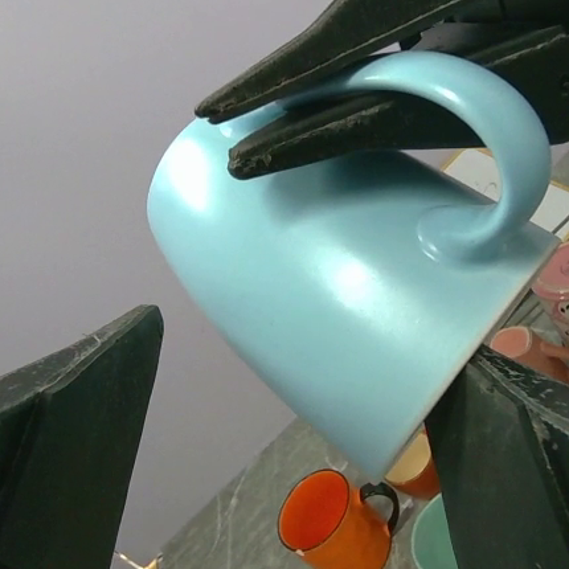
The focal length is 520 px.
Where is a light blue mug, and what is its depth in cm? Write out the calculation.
Position in the image: (357, 274)
Edge pixels: (238, 353), (487, 71)
Size in pixels = sqrt((487 - 238)^2 + (353 - 71)^2) = 376 px
True size: about 8.4 cm
Distance = focal length * true size / size in pixels = 520 * 8.4 / 376 = 11.6 cm
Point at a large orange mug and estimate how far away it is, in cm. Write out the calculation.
Position in the image: (322, 508)
Edge pixels: (282, 509), (391, 537)
Size in pixels = sqrt((391 - 282)^2 + (537 - 509)^2) = 113 px
True size: about 11.5 cm
Distance = focal length * true size / size in pixels = 520 * 11.5 / 113 = 52.9 cm
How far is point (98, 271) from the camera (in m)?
0.68
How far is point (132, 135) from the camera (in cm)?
65.7
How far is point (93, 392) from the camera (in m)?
0.10
